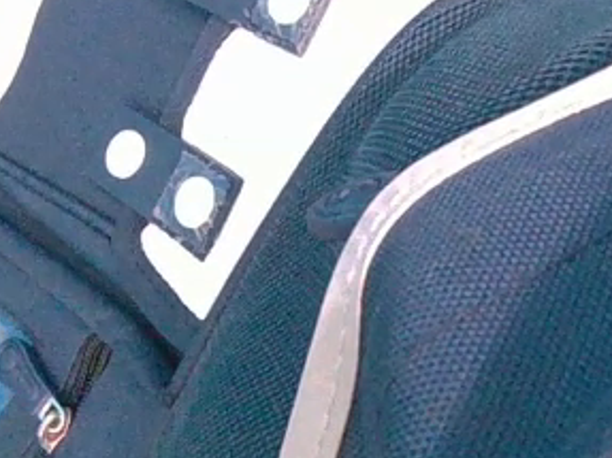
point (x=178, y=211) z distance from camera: 239mm.
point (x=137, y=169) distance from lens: 252mm.
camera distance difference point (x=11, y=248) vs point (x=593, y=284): 199mm.
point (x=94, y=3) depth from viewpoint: 280mm.
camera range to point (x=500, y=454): 72mm.
